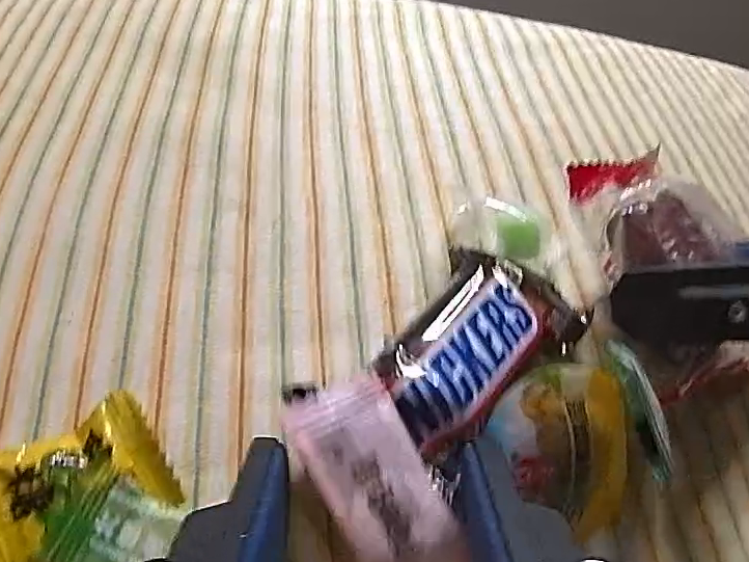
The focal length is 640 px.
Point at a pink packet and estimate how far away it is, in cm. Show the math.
Location: (349, 437)
Edges: (337, 525), (431, 477)
Apparent size = √((431 − 337)² + (525 − 477)²) = 106 px
True size ≈ 2.0 cm
Distance from the camera = focal length × true size ÷ apparent size = 640 × 2.0 ÷ 106 = 12.1 cm
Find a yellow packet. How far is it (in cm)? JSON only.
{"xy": [3, 493], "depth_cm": 10.8}
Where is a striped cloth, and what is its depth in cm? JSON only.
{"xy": [193, 198], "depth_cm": 17.2}
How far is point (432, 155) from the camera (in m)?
0.20
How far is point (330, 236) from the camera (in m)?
0.17
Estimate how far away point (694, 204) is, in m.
0.16
